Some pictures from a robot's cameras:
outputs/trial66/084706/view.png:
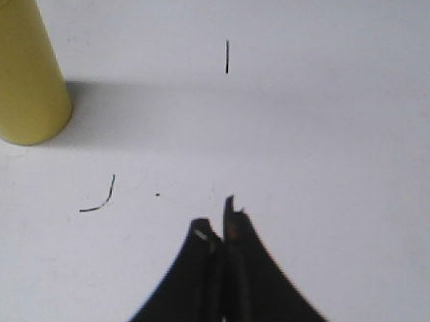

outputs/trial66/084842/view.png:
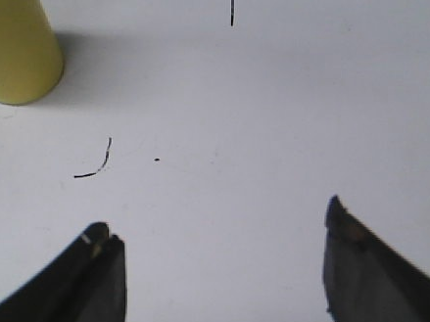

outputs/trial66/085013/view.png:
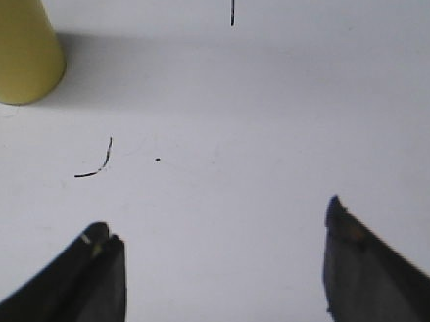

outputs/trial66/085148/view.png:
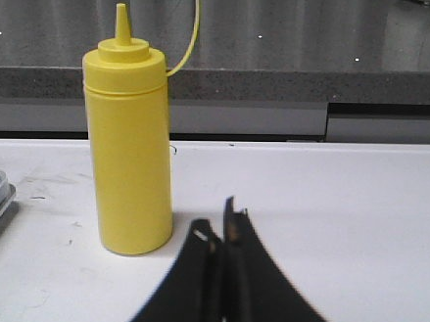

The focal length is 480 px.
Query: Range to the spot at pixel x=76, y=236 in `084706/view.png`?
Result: About 35 cm.
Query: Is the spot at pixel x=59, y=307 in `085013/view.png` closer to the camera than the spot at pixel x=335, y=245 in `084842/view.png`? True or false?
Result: True.
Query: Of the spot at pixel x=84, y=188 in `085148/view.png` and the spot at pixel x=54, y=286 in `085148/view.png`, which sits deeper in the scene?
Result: The spot at pixel x=84, y=188 in `085148/view.png`.
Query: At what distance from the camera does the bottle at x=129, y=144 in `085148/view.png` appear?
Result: About 36 cm.
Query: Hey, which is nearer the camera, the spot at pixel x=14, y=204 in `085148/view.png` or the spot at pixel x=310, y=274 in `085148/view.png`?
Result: The spot at pixel x=310, y=274 in `085148/view.png`.
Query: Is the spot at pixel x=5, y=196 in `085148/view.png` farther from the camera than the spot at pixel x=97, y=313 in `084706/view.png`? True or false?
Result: True.
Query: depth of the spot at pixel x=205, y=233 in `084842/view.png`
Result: About 32 cm.
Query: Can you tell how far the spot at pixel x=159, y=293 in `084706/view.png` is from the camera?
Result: About 8 cm.
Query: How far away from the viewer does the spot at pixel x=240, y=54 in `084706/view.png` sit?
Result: About 43 cm.
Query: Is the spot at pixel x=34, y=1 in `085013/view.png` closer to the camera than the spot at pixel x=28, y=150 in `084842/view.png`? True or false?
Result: True.
